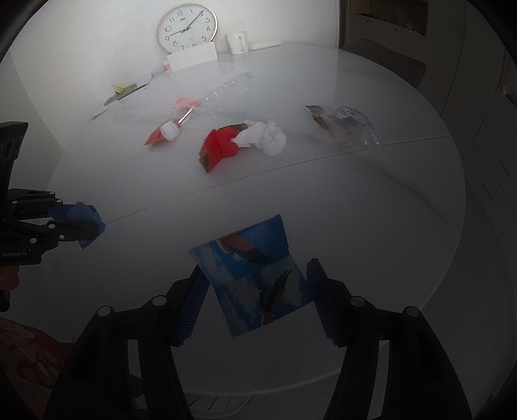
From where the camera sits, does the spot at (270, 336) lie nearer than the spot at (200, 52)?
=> yes
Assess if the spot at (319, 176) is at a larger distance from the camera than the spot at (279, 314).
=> yes
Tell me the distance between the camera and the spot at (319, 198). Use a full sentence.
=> From where the picture was taken, the spot at (319, 198) is about 8.9 in away.
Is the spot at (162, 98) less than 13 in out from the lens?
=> no
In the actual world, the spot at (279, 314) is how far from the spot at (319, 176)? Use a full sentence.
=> Between the spot at (279, 314) and the spot at (319, 176), the distance is 7.6 in.
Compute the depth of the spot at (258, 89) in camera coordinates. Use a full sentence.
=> Measured from the camera, the spot at (258, 89) is 15.4 in away.
